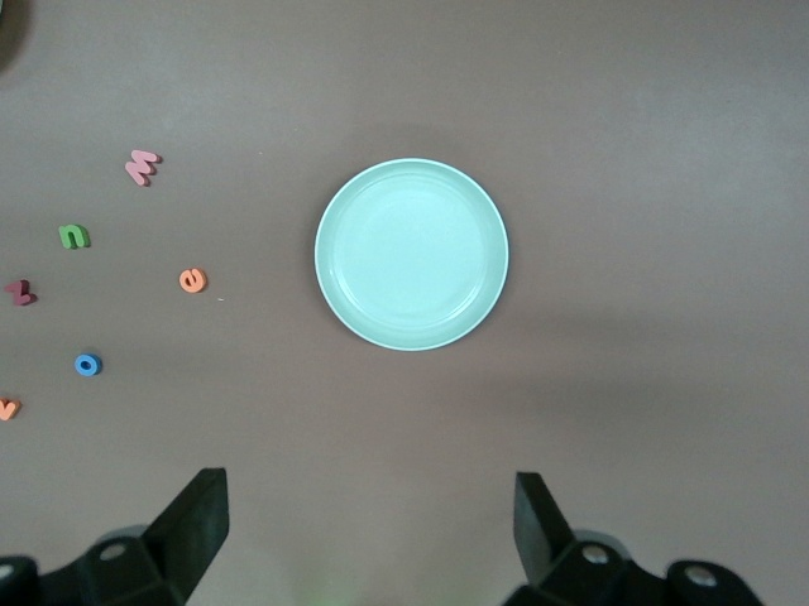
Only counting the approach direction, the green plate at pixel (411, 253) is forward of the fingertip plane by 36.8 centimetres.
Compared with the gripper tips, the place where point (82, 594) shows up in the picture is lower.
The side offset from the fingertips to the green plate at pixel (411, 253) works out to 1.8 centimetres right.
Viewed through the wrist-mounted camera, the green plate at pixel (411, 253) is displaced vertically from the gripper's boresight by 7.3 centimetres up.
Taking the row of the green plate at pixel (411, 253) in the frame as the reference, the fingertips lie below it.
